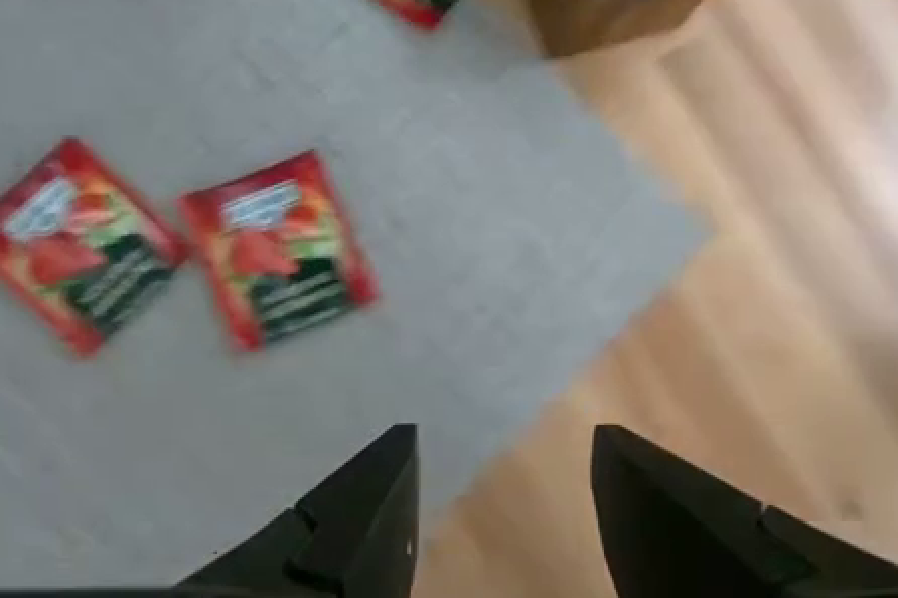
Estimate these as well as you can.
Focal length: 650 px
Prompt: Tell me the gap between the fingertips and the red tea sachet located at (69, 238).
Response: 250 mm

